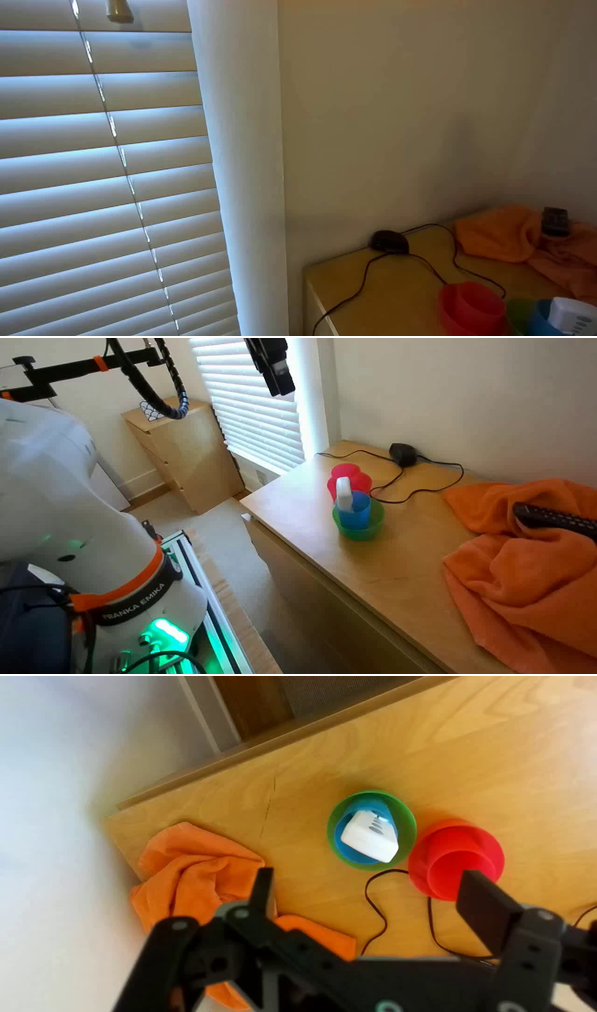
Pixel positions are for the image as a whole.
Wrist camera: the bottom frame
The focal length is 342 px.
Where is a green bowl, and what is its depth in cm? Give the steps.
Position in the image: (407, 830)
Endpoints: (326, 830), (416, 830)
Size in pixels = 416 - 326 = 90 px
Physical size ≈ 11.6 cm
Depth = focal length * physical size / size in pixels = 342 * 11.6 / 90 = 44.1 cm
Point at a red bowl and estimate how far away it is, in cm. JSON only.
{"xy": [419, 867], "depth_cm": 44.9}
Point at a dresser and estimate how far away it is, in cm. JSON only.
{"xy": [466, 770], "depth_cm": 43.7}
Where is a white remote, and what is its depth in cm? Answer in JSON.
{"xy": [371, 837], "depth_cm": 36.8}
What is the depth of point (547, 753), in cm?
40.8
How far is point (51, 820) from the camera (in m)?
0.594
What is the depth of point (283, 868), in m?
0.578
